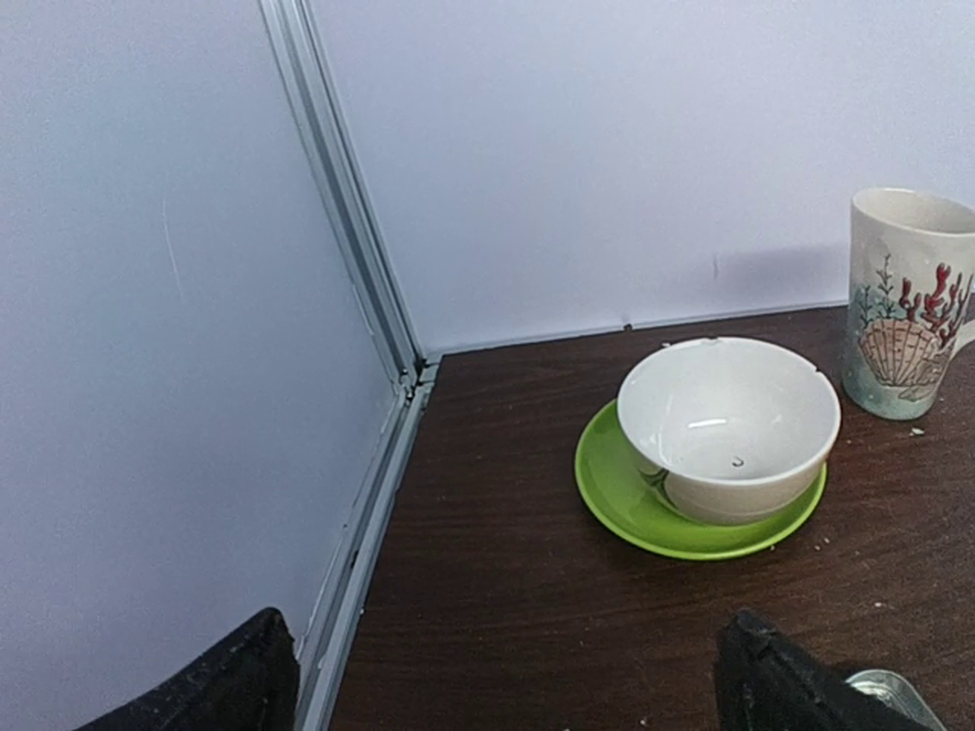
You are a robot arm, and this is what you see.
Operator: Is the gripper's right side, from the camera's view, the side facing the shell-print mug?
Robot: yes
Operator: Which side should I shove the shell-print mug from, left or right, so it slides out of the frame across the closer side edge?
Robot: left
